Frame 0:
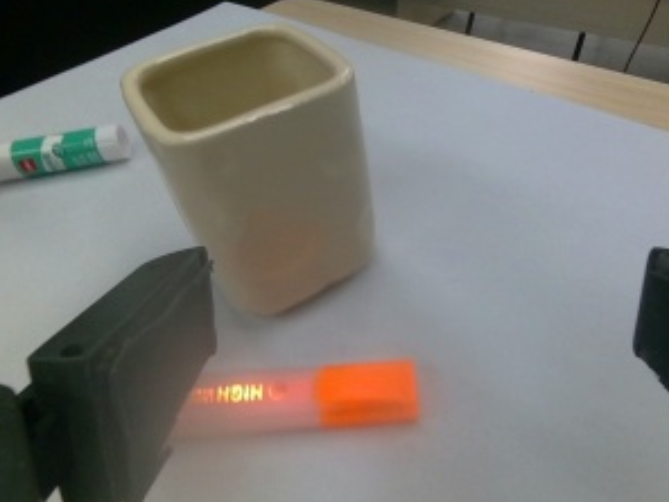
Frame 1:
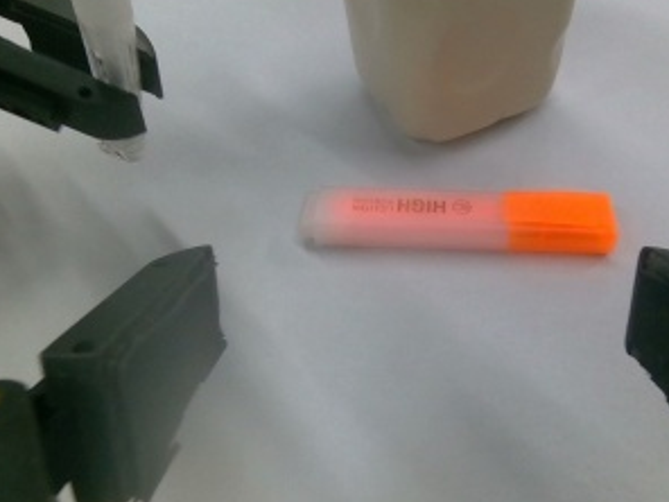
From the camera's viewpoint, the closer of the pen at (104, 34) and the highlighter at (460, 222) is the pen.
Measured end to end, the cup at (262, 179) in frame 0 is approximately 12.6cm.
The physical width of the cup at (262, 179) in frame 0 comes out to 7.7cm.
